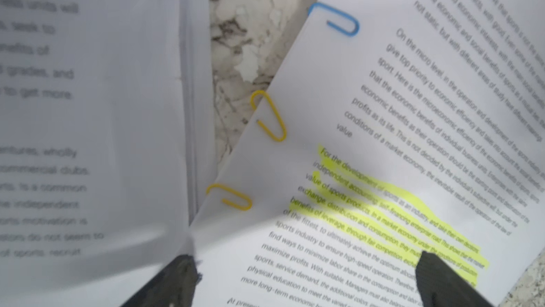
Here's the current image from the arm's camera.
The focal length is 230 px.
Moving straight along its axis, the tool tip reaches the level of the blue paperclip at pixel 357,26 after 0.041m.
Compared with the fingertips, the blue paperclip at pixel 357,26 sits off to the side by 0.023m right.
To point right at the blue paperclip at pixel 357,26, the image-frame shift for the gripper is up.
